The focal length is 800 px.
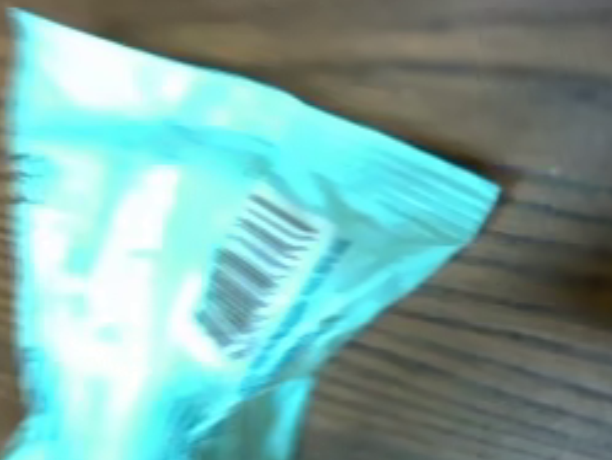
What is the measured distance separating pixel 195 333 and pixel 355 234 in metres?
0.03

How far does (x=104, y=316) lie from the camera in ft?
0.43

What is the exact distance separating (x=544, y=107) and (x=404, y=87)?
22 millimetres

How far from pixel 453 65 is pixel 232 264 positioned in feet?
0.16

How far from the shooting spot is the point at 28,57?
142mm

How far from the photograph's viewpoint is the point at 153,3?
158 millimetres

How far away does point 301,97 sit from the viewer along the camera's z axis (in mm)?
147

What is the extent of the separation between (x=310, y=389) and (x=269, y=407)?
12mm

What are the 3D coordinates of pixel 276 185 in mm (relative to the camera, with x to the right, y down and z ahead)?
(-5, -7, 126)

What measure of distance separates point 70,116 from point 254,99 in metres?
0.03

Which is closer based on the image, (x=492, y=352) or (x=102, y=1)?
(x=492, y=352)

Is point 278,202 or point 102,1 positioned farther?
point 102,1

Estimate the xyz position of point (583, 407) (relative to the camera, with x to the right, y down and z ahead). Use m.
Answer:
(0.043, 0.028, 0.133)

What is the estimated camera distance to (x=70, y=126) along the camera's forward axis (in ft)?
0.45

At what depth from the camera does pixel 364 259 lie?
0.12 meters

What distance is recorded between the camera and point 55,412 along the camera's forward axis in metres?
0.14

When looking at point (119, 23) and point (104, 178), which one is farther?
point (119, 23)

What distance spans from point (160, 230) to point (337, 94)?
40mm

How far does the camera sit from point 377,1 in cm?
13.9

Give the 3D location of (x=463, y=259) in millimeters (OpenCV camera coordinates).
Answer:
(25, 5, 138)

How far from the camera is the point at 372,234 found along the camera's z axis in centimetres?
12.5
